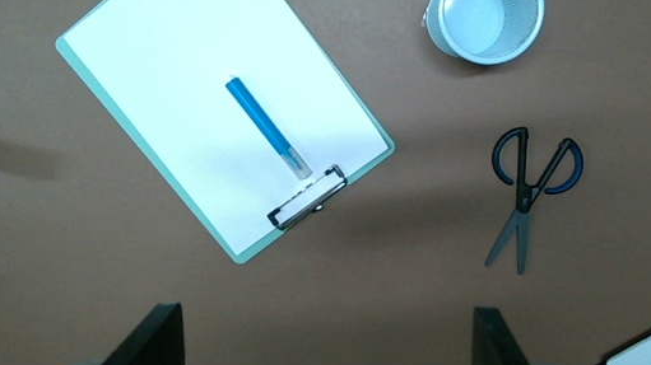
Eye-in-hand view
[INFO] gripper tip distance to the blue marker: 368 millimeters.
[INFO] jaw tip to the white clipboard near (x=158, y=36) distance: 437 millimeters.
